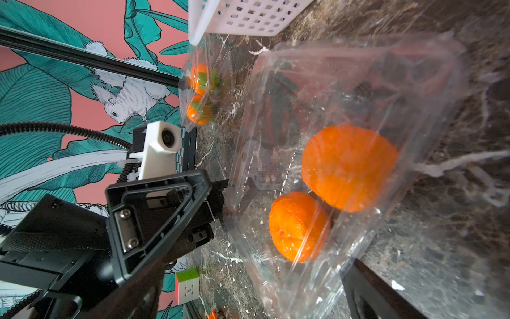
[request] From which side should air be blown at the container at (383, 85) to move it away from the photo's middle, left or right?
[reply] left
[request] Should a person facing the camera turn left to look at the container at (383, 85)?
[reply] yes
